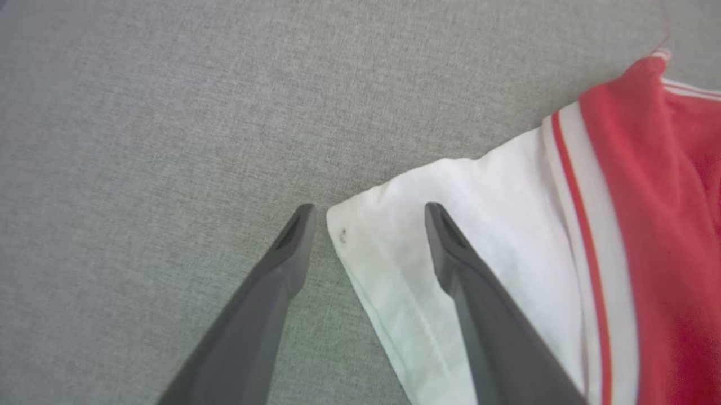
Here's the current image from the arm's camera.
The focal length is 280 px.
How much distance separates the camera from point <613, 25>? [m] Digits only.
0.152

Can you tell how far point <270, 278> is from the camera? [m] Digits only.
0.075

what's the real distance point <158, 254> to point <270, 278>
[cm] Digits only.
8.4

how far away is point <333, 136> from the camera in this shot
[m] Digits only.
0.132

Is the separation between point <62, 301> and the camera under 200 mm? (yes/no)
Yes

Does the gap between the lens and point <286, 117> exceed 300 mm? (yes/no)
No

